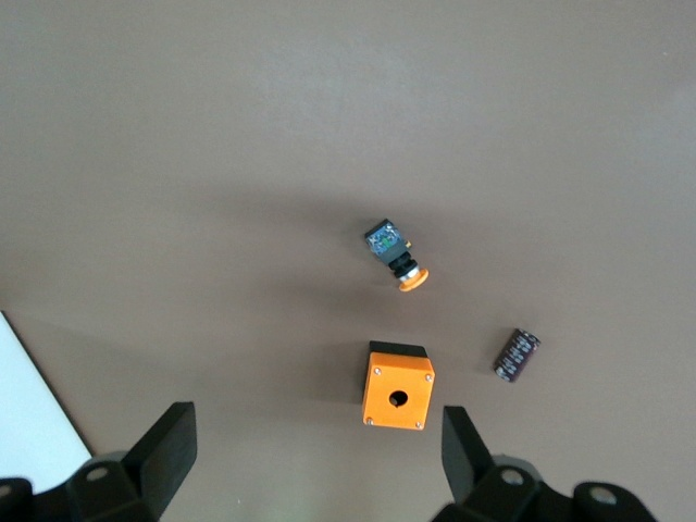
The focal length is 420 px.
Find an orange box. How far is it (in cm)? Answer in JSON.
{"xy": [399, 388], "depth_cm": 47.8}
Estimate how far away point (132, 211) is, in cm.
48.0
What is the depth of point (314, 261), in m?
0.498
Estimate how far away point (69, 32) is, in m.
0.427
